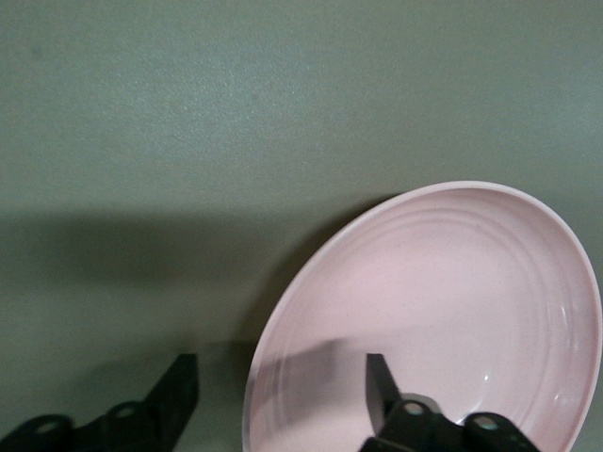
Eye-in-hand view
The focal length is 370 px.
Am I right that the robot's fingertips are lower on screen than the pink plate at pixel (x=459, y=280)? Yes.
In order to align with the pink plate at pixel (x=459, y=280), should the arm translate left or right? For the pink plate at pixel (x=459, y=280), it's right.
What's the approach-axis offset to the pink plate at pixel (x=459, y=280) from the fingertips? 3.2 centimeters more.
